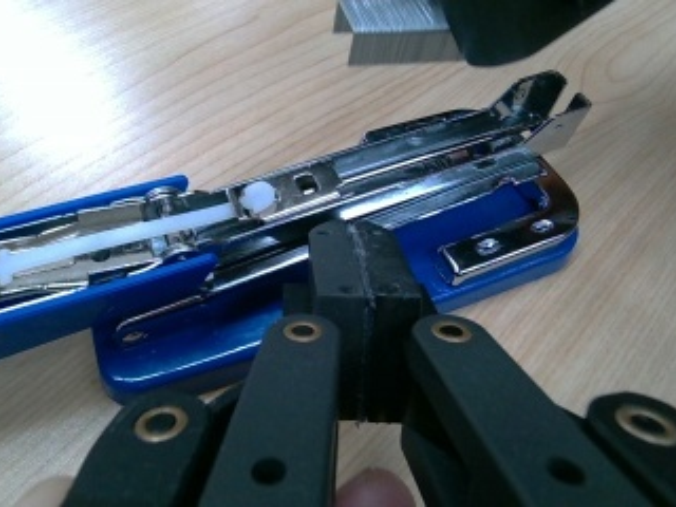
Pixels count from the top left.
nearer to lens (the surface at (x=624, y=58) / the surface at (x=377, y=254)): surface at (x=377, y=254)
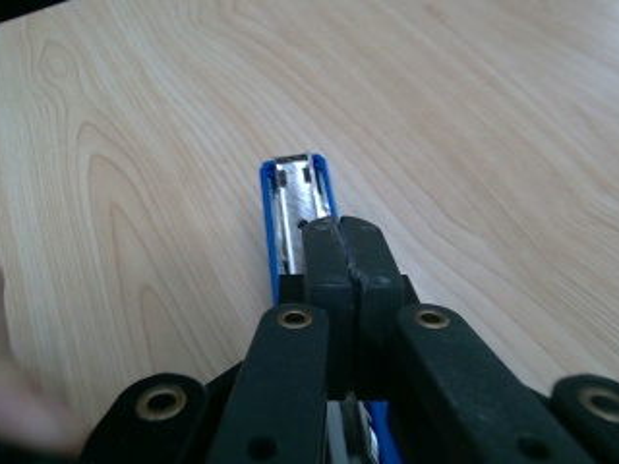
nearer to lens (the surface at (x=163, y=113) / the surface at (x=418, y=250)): surface at (x=418, y=250)
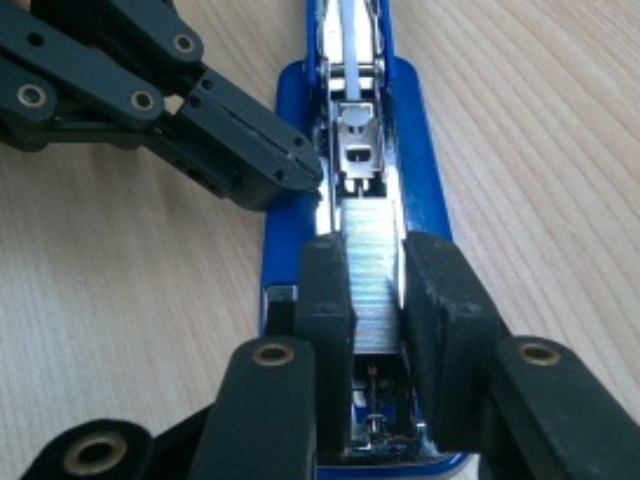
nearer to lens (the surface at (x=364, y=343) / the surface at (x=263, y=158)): surface at (x=364, y=343)
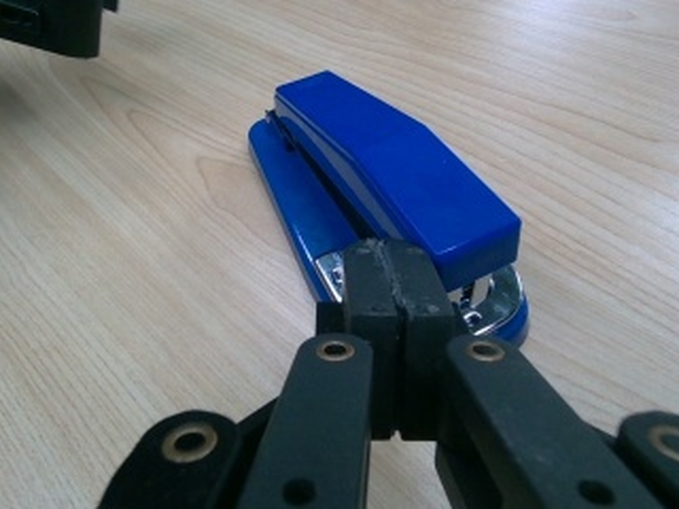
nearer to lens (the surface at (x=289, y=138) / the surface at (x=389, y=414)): surface at (x=389, y=414)
